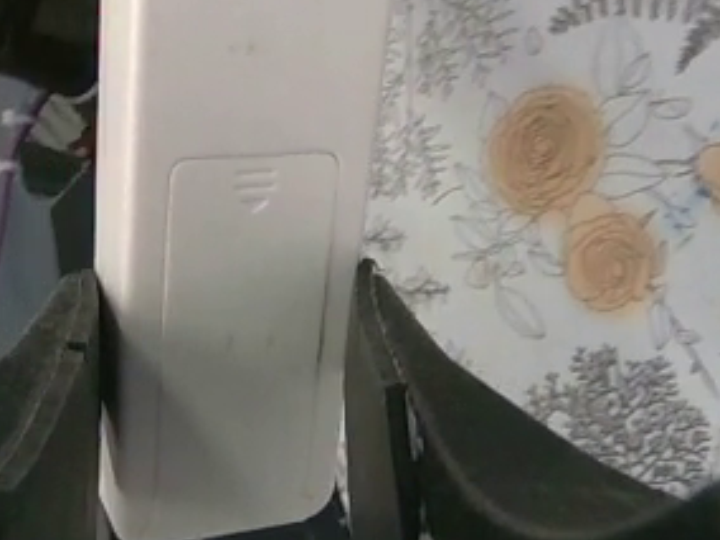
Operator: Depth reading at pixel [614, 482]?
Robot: 8.0 cm
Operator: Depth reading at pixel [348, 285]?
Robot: 14.1 cm
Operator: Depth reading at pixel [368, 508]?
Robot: 11.7 cm
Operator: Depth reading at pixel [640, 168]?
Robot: 27.9 cm
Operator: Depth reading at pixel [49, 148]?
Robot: 50.8 cm
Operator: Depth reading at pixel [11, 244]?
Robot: 52.0 cm
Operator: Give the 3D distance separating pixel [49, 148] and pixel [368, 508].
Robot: 43.4 cm
